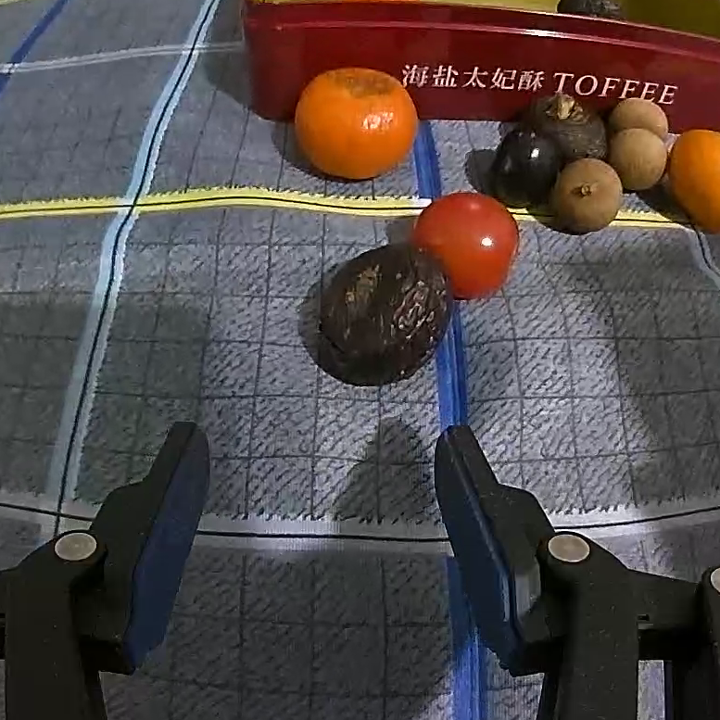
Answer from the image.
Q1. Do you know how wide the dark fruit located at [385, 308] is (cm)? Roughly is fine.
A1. 3 centimetres

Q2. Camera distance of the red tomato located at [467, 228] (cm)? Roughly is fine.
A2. 15 centimetres

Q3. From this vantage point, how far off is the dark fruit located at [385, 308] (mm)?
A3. 138 millimetres

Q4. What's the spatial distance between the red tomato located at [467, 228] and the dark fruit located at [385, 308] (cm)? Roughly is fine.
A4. 4 centimetres

